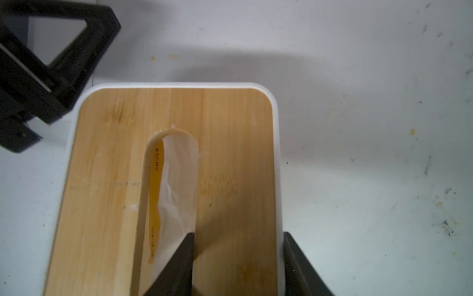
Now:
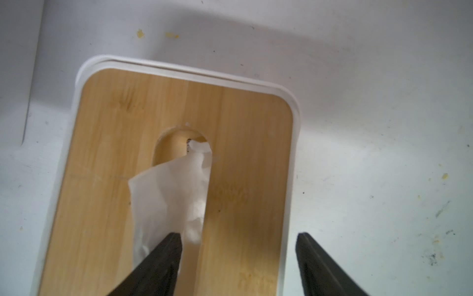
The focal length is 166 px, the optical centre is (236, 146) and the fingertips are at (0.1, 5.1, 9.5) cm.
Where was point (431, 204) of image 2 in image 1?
[415, 162]
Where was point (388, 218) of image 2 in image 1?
[377, 182]
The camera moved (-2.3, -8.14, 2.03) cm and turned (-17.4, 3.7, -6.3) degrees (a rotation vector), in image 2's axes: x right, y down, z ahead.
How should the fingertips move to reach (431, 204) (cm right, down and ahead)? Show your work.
Same point in image 1: (415, 162)
Lens distortion: small
Corrected for the turn = (415, 162) rotated by (17.4, -3.7, 6.3) degrees = (393, 130)
Shift in y = 130 - 204 = -74 px
Pixels from centre = 130 - 146 = -16 px
Depth = (focal length * move down - pixels from centre * move ahead) / shift = (166 * (-8.14) - (-16) * 2.03) / (-74) = (-1351.24 - (-32.48)) / (-74) = -1318.76 / (-74) = 17.8 cm
Right of the camera ≈ 21.0 cm
Down from the camera ≈ 5.8 cm
From the fingertips = (right, down, depth) - fingertips = (21.0, 5.8, 17.8) - (0.1, 5.1, 9.5) = (20.9, 0.7, 8.3) cm
Would closing now pinch that exact spot? no
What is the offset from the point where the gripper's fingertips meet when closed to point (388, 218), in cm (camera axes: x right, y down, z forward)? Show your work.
Same point in image 1: (377, 182)
Lens distortion: small
Corrected for the turn = (377, 182) rotated by (17.4, -3.7, 6.3) degrees = (354, 144)
Shift in y = 144 - 218 = -74 px
Pixels from centre = 144 - 146 = -2 px
Depth = (focal length * move down - pixels from centre * move ahead) / shift = (166 * (-8.14) - (-2) * 2.03) / (-74) = (-1351.24 - (-4.06)) / (-74) = -1347.18 / (-74) = 18.2 cm
Right of the camera ≈ 16.7 cm
Down from the camera ≈ 7.4 cm
From the fingertips = (right, down, depth) - fingertips = (16.7, 7.4, 18.2) - (0.1, 5.1, 9.5) = (16.6, 2.3, 8.7) cm
Would closing now pinch that exact spot? no
